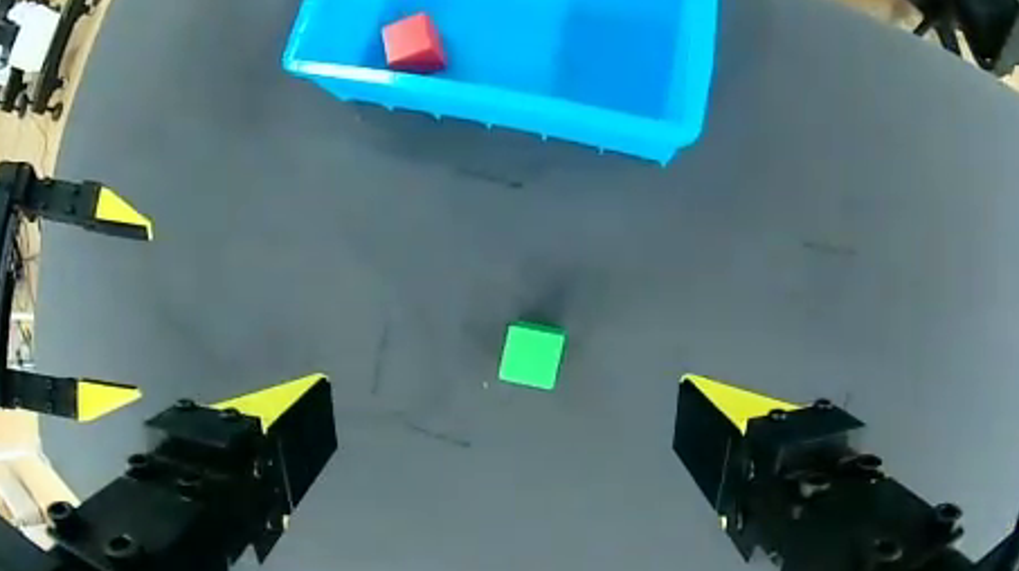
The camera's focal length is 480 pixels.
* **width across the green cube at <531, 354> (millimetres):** 31
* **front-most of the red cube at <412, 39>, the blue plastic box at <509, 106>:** blue plastic box
